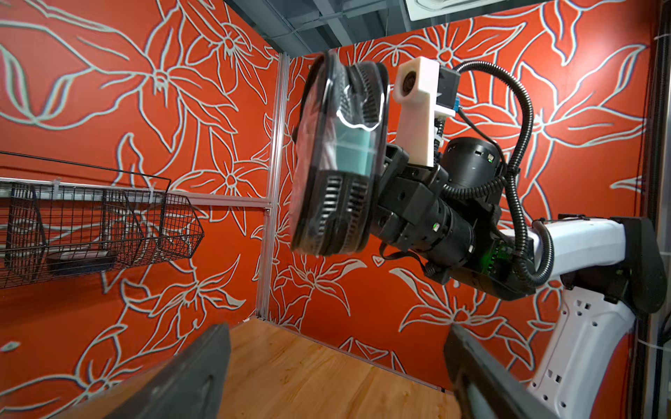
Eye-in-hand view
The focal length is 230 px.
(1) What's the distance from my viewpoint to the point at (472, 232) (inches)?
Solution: 9.1 in.
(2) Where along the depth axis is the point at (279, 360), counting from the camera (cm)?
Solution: 63.0 cm.
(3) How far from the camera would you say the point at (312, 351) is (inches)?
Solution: 26.7 in.
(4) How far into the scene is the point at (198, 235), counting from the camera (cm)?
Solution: 50.1 cm.
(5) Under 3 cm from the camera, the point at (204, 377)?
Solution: No.
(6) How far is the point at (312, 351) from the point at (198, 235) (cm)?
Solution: 44.2 cm.
